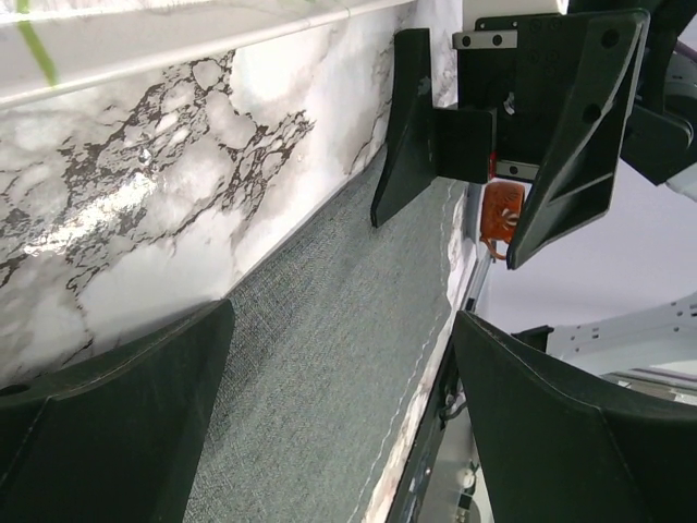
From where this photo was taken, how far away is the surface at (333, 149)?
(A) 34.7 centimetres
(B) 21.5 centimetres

B

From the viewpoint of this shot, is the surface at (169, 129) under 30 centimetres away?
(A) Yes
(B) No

A

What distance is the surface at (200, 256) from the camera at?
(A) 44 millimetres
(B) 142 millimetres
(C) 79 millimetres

B

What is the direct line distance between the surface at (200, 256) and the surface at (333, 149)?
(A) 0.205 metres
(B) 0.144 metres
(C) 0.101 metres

C

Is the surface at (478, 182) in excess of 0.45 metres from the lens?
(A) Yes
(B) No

B

